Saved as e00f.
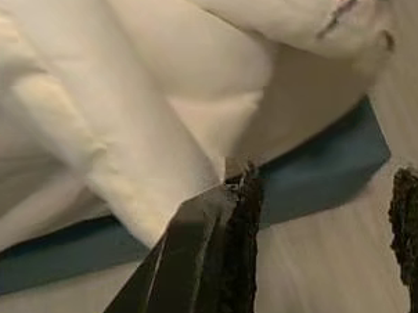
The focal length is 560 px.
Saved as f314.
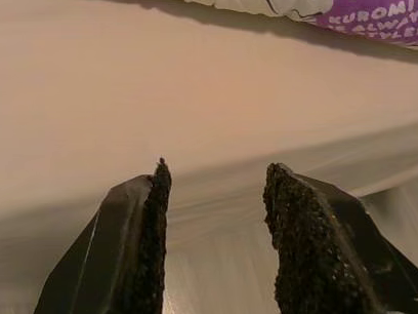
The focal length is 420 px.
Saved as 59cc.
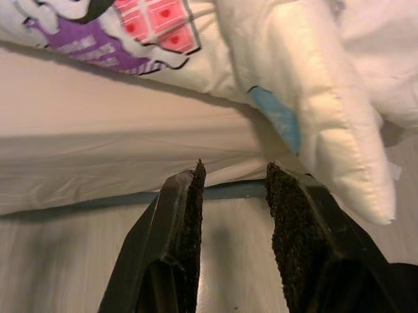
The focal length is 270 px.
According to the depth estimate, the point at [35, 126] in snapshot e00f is 20.4 cm from the camera.
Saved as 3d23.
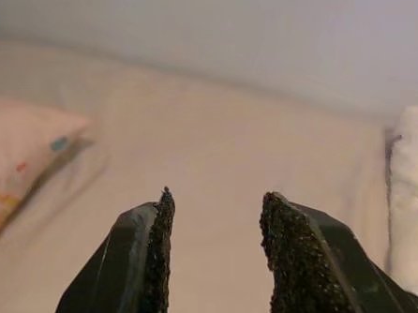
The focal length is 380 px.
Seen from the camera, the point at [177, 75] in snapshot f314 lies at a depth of 31.7 cm.
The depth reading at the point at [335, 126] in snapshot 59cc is 21.4 cm.
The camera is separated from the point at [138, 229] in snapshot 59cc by 7.0 cm.
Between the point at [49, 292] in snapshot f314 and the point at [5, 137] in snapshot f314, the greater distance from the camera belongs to the point at [5, 137] in snapshot f314.
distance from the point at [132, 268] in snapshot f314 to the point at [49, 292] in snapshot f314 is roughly 1.4 cm
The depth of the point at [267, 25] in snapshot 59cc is 21.6 cm.
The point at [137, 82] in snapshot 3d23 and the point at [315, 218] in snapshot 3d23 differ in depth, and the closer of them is the point at [315, 218] in snapshot 3d23.
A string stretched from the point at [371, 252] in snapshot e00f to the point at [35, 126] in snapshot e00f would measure 58.2 cm.
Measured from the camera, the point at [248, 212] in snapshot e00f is 9.4 cm away.
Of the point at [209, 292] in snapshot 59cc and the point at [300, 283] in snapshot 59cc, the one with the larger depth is the point at [209, 292] in snapshot 59cc.
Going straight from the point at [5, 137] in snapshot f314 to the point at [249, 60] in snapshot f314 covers 19.4 cm.
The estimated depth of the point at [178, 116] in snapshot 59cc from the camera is 32.9 cm.
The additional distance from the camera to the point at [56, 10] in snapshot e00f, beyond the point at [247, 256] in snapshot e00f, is 10.2 cm.
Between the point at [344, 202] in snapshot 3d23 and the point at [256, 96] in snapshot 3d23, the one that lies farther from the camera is the point at [256, 96] in snapshot 3d23.
